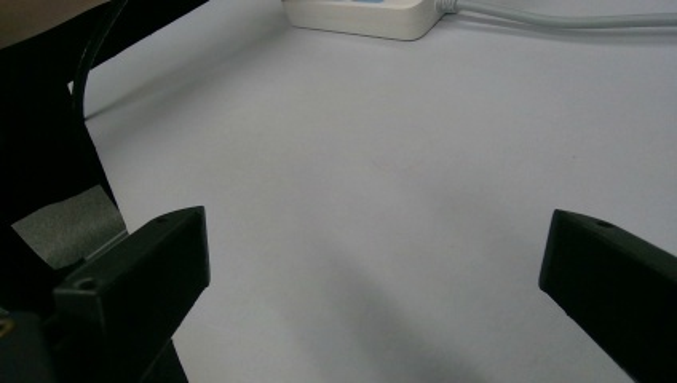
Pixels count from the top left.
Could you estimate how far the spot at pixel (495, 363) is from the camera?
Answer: approx. 0.133 m
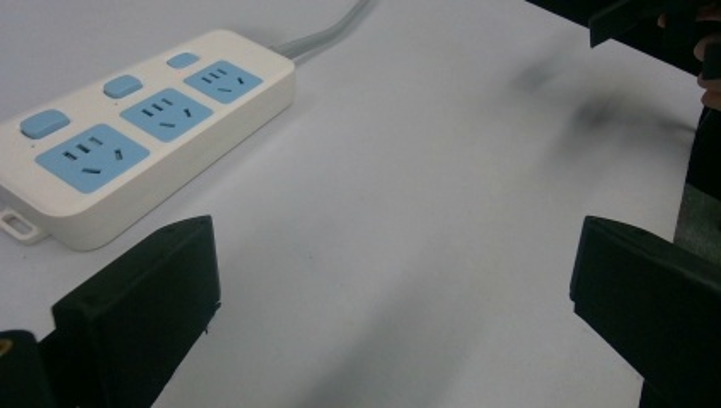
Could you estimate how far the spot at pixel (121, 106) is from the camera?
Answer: approx. 0.193 m
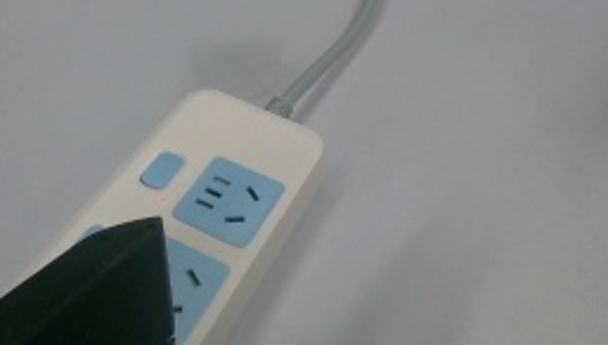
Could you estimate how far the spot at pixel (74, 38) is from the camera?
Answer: approx. 0.310 m
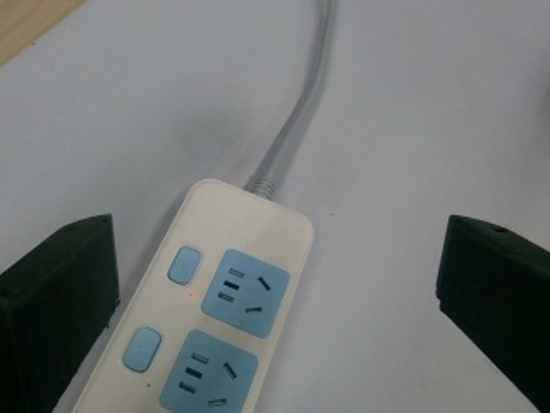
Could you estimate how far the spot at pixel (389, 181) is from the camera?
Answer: approx. 0.251 m
